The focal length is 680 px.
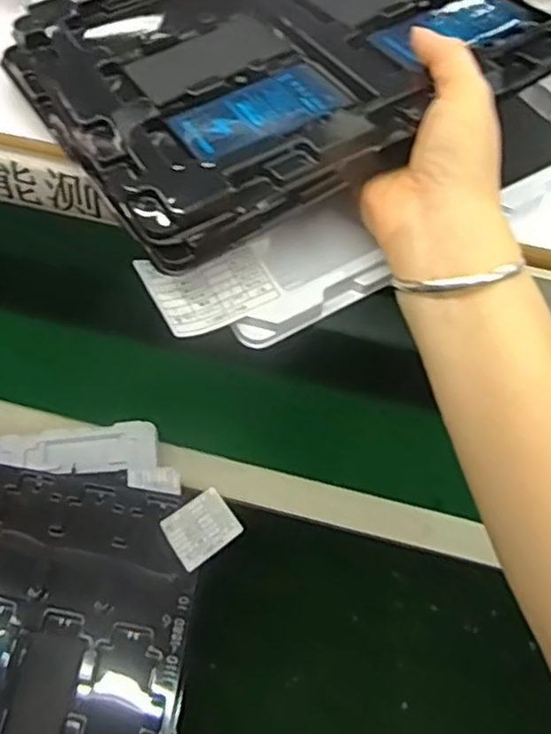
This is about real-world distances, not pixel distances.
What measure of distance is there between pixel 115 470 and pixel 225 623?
7.03 inches

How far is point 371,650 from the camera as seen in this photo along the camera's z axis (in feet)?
2.25

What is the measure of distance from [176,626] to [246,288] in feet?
1.24

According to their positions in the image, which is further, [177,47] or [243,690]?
[243,690]

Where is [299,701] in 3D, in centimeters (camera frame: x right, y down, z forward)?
(2.0, 30.4, 67.1)

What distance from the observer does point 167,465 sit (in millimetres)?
696

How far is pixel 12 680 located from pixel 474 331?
1.627 ft

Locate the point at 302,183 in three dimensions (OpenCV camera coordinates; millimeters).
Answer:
(12, -85, 310)

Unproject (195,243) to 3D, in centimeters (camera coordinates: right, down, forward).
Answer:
(-3.5, -5.5, 29.6)

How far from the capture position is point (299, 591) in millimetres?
698

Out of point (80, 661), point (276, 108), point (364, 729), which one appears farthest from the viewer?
point (364, 729)

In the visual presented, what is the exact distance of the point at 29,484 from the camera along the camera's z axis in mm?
647

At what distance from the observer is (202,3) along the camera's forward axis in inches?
15.17

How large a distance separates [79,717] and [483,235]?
1.629 ft

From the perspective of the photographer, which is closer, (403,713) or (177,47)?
(177,47)

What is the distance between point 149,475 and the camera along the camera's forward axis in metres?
0.68

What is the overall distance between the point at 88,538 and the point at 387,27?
48.9cm

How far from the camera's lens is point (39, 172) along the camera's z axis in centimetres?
39.5

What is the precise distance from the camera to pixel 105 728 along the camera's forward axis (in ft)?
1.86

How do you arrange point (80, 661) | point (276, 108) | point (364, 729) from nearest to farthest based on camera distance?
point (276, 108), point (80, 661), point (364, 729)

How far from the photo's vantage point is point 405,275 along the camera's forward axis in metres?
0.31

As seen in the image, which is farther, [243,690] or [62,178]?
[243,690]
